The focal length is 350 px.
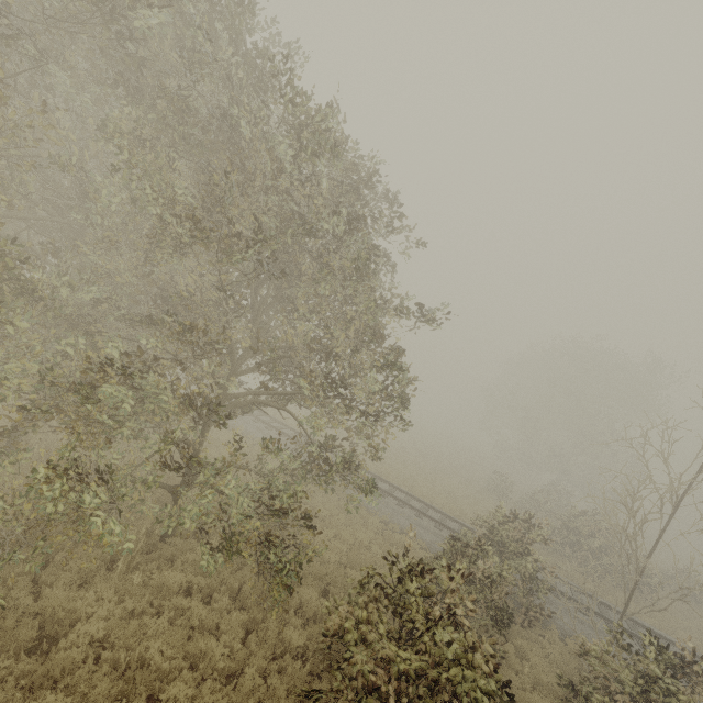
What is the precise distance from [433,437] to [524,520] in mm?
33980

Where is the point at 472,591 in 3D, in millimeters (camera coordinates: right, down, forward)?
(3316, 6556, 9602)

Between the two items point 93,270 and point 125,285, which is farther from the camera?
point 125,285

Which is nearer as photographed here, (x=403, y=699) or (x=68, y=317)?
(x=403, y=699)

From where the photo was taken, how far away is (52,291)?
23.6ft

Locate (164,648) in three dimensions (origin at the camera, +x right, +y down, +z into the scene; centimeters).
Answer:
(-353, 560, 662)

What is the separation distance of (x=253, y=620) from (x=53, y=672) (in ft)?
12.8

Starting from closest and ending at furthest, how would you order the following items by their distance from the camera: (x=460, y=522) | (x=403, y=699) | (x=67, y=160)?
(x=403, y=699)
(x=67, y=160)
(x=460, y=522)

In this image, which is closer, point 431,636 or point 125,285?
point 431,636

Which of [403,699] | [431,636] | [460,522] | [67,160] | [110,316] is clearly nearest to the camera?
[403,699]

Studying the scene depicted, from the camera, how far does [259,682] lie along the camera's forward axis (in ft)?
22.4

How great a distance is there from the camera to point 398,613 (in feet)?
21.8

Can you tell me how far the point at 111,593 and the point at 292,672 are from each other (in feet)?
13.7

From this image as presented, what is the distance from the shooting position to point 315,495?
1598 centimetres

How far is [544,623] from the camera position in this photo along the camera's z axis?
1296cm

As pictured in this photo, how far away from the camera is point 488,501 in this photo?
87.5 feet

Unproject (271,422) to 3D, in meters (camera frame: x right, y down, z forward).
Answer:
(-5.19, 4.61, 22.89)

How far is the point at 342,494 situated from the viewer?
1667 cm

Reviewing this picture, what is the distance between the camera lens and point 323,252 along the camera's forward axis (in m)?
6.59

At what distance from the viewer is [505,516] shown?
13.3 meters

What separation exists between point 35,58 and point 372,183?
6418 millimetres

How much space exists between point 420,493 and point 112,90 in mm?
20929
